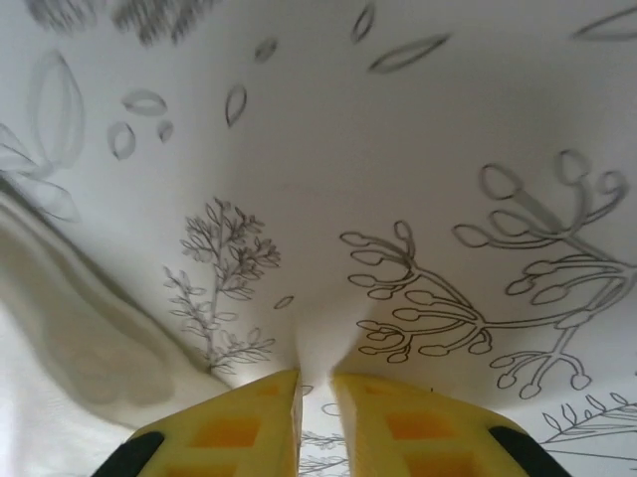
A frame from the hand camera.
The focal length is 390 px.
Is the gap between the camera and the floral table cover @ x=398, y=150 smaller than 1 inch? Return JSON.
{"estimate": false}
Is the gap between the camera and the surface at x=364, y=221 smaller than 1.3 inches? Return JSON.
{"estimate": false}
Is the gap between the camera and the surface at x=72, y=297 smaller than 5 inches? Return JSON.
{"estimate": true}
Is the gap between the camera and the surface at x=328, y=296 smaller than 6 inches? Return JSON.
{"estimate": true}
Is the gap between the camera and the surface at x=252, y=426 smaller than 2 inches? Return JSON.
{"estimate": false}
Is the gap between the camera and the surface at x=318, y=227 smaller than 1 inch? Return JSON.
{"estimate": false}
